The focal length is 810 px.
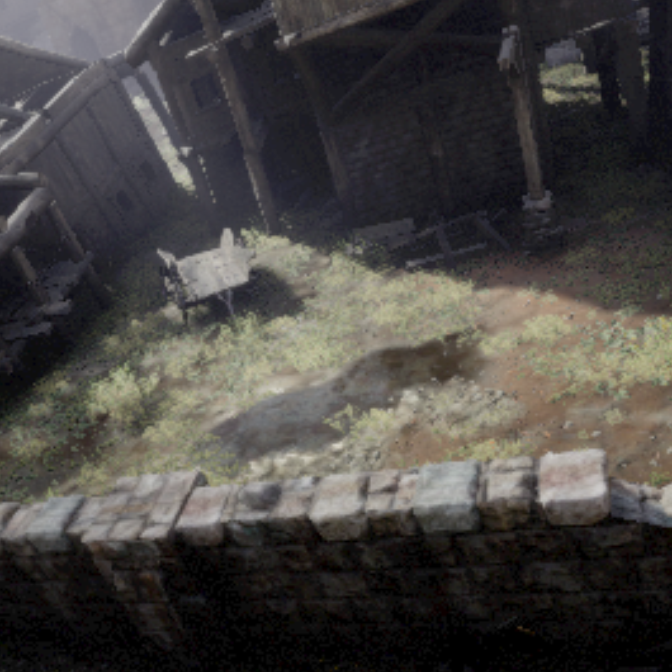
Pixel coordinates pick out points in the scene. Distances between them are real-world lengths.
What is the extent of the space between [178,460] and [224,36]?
12.1 m

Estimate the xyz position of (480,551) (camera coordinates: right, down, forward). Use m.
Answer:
(1.51, 2.36, 8.94)

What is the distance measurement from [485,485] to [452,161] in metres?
15.7

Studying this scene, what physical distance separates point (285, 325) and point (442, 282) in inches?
146

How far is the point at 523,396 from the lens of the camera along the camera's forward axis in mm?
14868

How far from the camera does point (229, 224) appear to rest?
28.6 m

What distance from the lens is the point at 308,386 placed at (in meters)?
17.0

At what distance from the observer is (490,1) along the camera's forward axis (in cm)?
2137

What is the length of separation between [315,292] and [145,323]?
14.5 ft

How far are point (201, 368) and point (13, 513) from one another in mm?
8369

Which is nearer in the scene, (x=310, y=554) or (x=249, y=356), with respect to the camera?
(x=310, y=554)

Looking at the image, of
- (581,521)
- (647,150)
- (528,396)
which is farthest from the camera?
(647,150)

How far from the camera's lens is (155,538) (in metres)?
9.36

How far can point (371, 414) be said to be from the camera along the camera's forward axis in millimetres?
15370

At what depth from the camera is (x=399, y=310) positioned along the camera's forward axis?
19149mm

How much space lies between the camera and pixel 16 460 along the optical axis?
1639 centimetres

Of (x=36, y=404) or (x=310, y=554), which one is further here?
(x=36, y=404)

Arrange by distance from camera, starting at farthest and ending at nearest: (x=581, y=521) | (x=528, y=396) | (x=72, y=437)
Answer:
(x=72, y=437)
(x=528, y=396)
(x=581, y=521)

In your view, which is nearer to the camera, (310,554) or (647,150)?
(310,554)

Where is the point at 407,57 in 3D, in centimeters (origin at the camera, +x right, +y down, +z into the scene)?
(145, -643, 2102)

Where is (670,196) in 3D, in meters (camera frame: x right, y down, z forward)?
(7.37, -2.97, 20.96)

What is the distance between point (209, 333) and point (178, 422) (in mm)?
3570

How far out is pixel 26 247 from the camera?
80.3 ft
